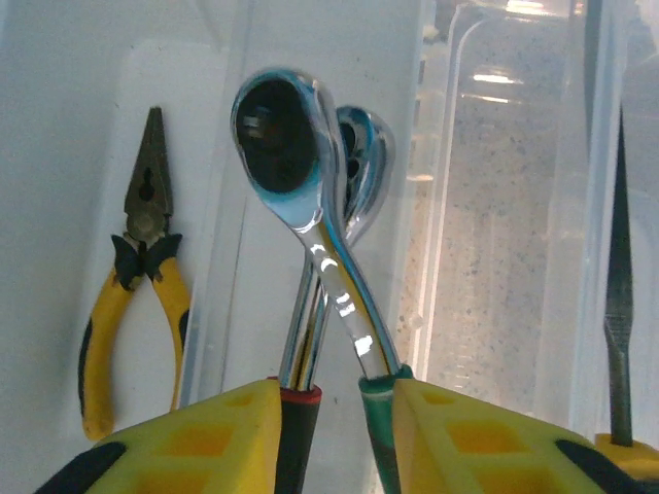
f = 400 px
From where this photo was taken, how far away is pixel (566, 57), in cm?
21.4 cm.
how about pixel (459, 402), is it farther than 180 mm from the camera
No.
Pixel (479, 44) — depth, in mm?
215 mm.
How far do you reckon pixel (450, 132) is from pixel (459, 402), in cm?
16.8 cm.
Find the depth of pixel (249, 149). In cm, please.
10.0 cm.
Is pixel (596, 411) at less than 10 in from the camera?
Yes.
